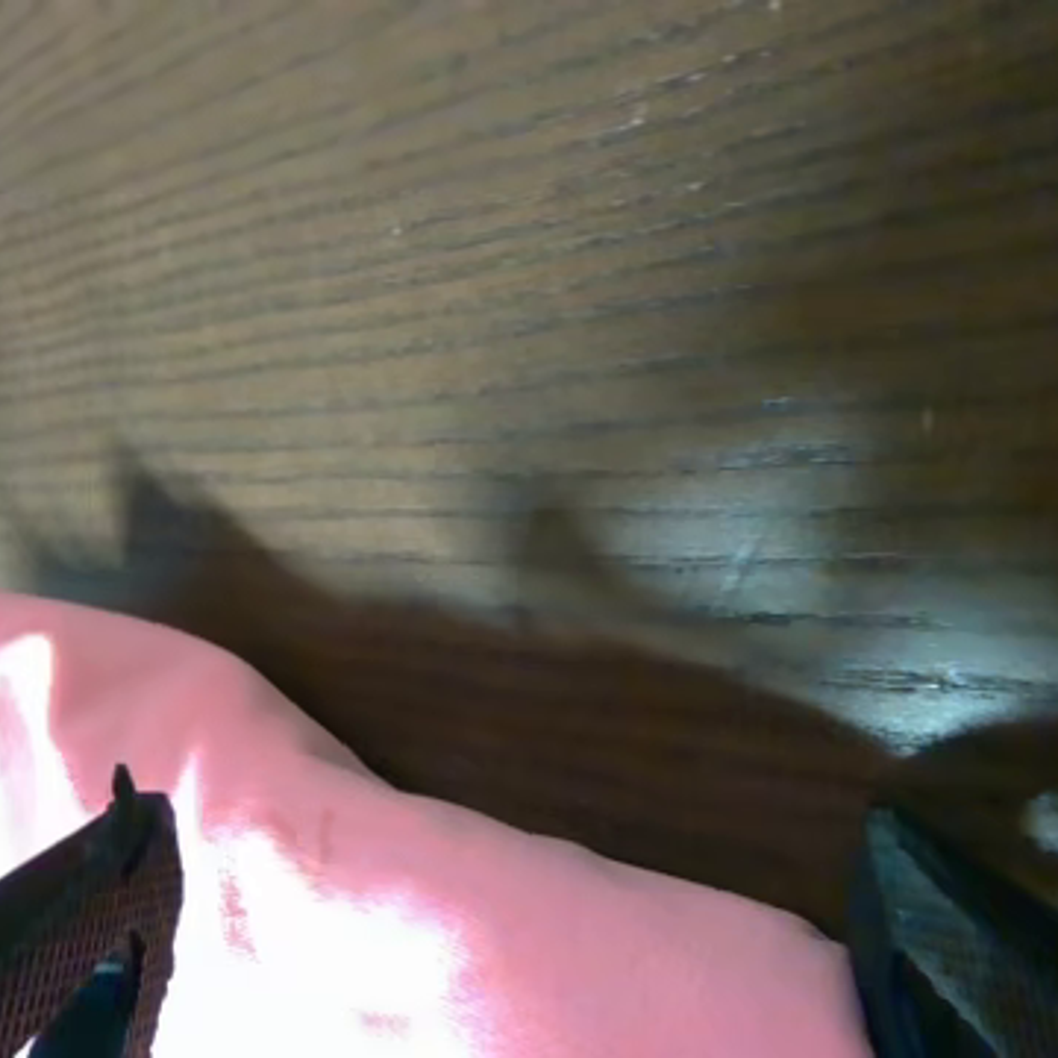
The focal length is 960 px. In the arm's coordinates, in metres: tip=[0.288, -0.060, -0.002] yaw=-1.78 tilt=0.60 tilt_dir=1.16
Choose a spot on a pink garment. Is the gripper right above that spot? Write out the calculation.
Pink garment: at (398, 927)
Going straight down, the gripper lands at: (521, 875)
Error right in the picture ≈ -0.009 m
Error up in the picture ≈ -0.005 m
Picture right, in the arm's axes = (cos(yaw), sin(yaw)) = (cos(-1.78), sin(-1.78)) = (-0.208, -0.978)
Picture up, in the arm's axes = (-sin(yaw), cos(yaw)) = (0.978, -0.208)
Move = error right × picture right + error up × picture up = -0.009 × (-0.208, -0.978) + (-0.005) × (0.978, -0.208) = (-0.003, 0.010) m
New position = tip + move = (0.288, -0.060) + (-0.003, 0.010) = (0.285, -0.050) m
Distance to move = √((-0.003)² + 0.010²) = 0.010 m
Lined up (within 0.02 m)? 0.010 < 0.02, so yes
